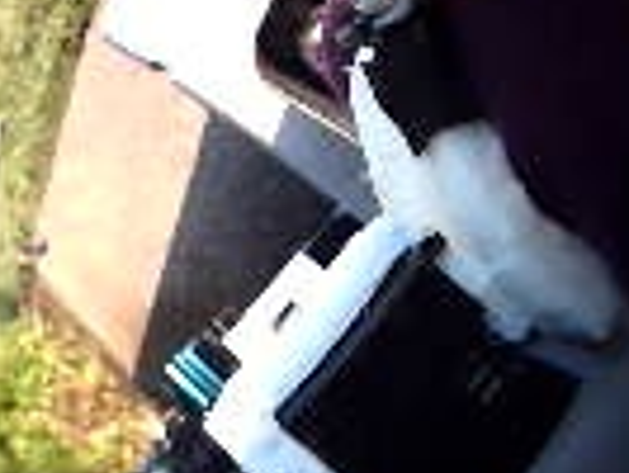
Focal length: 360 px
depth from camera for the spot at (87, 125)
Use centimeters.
That's 117.4 cm.
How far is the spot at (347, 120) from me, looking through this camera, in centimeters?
The camera is 34.6 cm from the spot at (347, 120).
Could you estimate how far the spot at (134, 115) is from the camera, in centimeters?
About 110.4 cm.
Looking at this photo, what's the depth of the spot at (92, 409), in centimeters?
Estimated at 158.4 cm.
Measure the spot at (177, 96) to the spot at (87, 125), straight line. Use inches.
18.7 in or so.
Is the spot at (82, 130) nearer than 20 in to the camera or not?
No
